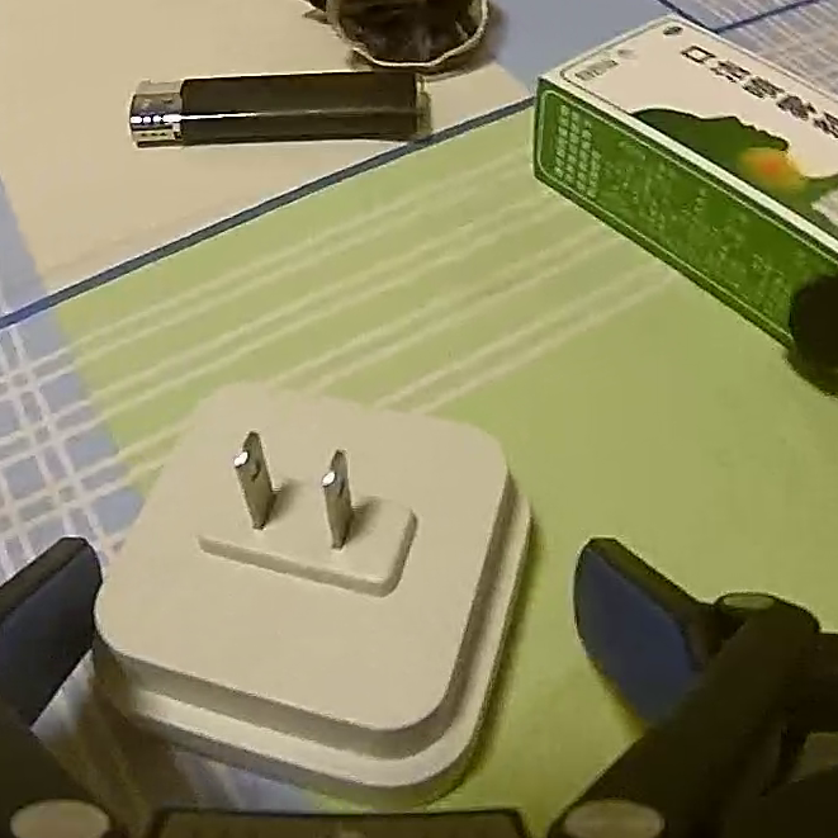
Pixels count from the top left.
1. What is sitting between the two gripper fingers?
A white plug adapter with two metal prongs is between the fingers.
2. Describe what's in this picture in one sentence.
A gripper is positioned around a white two-prong plug adapter on a patterned cloth, with a black lighter and a green and white box further back.
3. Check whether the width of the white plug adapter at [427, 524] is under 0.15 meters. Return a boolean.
true
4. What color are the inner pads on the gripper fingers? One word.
Blue
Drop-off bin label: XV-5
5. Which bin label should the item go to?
Bin XV-5
